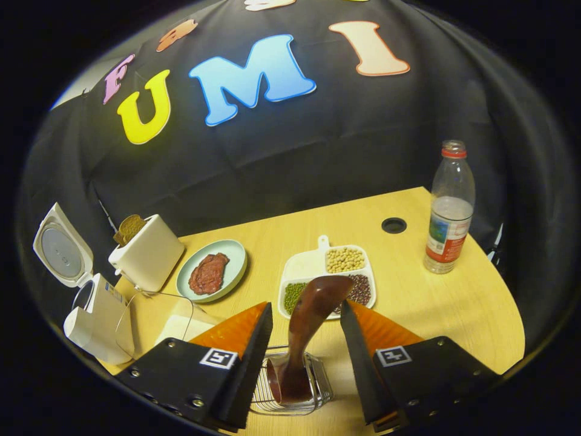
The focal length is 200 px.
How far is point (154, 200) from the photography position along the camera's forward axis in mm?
664

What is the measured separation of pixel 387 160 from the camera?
48.9 centimetres

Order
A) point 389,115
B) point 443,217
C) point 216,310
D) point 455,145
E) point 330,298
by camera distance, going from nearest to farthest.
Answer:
point 330,298 < point 455,145 < point 443,217 < point 216,310 < point 389,115

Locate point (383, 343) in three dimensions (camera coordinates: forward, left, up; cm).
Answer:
(7.2, -4.7, -7.4)

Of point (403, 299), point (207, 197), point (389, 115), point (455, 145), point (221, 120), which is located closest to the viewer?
point (455, 145)

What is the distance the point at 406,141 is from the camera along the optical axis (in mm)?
446

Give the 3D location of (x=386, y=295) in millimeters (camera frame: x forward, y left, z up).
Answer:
(247, -144, -133)

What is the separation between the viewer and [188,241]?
634mm

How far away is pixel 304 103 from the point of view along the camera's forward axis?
44.0cm

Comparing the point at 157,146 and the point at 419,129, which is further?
the point at 157,146

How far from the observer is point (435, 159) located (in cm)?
45.2

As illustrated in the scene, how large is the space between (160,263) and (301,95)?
65.8cm

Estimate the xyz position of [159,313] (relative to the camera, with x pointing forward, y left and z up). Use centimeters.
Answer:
(35.3, 34.2, -26.9)

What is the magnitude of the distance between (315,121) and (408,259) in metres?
0.441

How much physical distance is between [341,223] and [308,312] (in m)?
0.355

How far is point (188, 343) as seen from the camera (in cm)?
6.7

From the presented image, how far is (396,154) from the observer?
1.557ft

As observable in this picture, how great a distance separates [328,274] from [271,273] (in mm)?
121

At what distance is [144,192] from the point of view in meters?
0.647

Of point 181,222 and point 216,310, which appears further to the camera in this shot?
point 181,222

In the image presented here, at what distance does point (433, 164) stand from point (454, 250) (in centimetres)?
41.6

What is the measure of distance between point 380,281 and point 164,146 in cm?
76.4

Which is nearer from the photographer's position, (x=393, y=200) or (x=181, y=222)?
(x=393, y=200)
